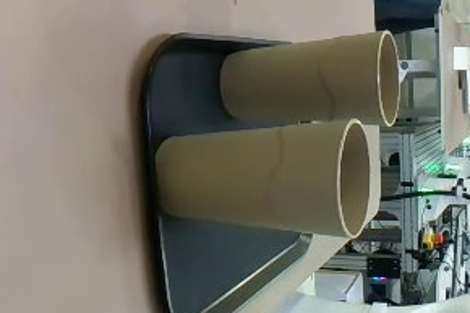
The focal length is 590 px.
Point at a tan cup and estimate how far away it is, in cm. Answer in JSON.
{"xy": [341, 77], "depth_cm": 48.2}
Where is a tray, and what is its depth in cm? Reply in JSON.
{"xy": [214, 265], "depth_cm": 54.8}
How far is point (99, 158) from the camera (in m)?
0.39
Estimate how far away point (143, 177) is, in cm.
43.7
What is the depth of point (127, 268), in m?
0.42
